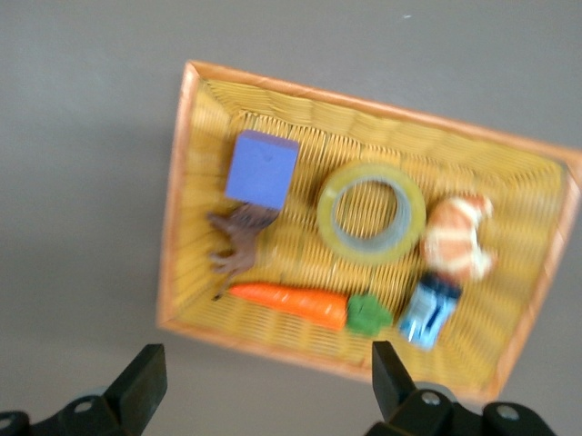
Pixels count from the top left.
From the middle of the image, which direction, right or left, should a sideways sweep go so that it meets the yellow wicker tray near column 530, row 179 on its way to the border? right
If the right side of the image is trimmed away right up to the gripper, is the tape near column 396, row 240 removed? yes
